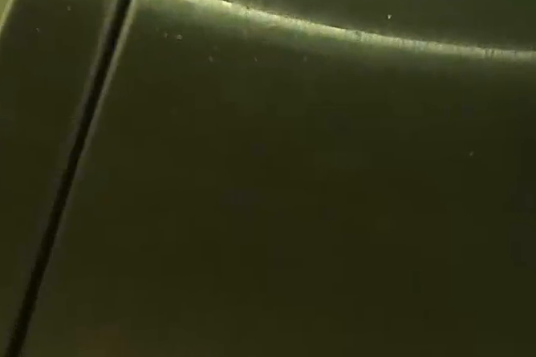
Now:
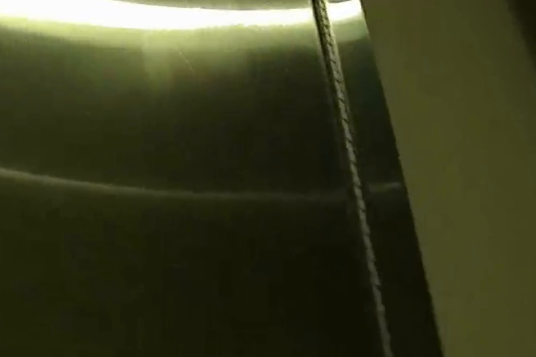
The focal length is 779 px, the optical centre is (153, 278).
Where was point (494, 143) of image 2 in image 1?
out of view
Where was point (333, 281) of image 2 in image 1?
out of view
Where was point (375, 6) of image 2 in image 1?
out of view
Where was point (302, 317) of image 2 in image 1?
out of view
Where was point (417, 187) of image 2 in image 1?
out of view
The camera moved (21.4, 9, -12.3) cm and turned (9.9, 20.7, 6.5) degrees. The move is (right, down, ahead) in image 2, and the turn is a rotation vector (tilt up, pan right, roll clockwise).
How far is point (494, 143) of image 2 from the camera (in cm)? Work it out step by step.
Same point in image 1: out of view, so can't triangulate
Depth ≈ 38.5 cm
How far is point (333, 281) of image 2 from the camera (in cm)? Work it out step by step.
Same point in image 1: out of view, so can't triangulate
Depth ≈ 30.9 cm
